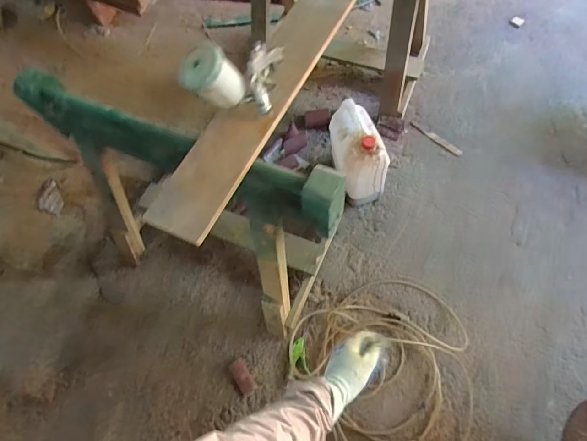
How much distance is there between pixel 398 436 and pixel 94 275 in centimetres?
123.2

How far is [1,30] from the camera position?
5.726 ft

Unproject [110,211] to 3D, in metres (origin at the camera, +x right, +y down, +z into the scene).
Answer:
(-0.710, -0.036, 1.399)

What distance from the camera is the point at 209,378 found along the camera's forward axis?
4.086 ft

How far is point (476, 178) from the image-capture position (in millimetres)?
1394

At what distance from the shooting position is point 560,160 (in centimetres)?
142.7

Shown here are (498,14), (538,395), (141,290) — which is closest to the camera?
(538,395)

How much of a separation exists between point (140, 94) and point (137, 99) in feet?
0.100

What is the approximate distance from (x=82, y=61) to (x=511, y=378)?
7.332 feet

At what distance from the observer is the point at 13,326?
1.343 meters

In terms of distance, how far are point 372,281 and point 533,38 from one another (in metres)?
1.283

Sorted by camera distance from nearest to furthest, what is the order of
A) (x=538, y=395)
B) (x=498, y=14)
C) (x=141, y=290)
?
(x=538, y=395) → (x=141, y=290) → (x=498, y=14)

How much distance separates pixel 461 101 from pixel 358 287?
0.903 meters

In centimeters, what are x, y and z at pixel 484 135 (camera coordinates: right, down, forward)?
(76.5, -34.1, 144.8)

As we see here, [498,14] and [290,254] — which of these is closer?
[290,254]

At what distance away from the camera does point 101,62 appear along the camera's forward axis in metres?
1.760

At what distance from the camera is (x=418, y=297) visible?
126.9 centimetres

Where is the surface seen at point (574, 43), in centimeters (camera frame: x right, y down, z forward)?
(121.0, -75.9, 155.3)

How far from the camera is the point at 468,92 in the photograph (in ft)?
4.996

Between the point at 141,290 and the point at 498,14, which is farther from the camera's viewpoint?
the point at 498,14

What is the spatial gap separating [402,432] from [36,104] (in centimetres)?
138.4

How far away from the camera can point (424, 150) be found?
1473 millimetres

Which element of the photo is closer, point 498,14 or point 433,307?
point 433,307
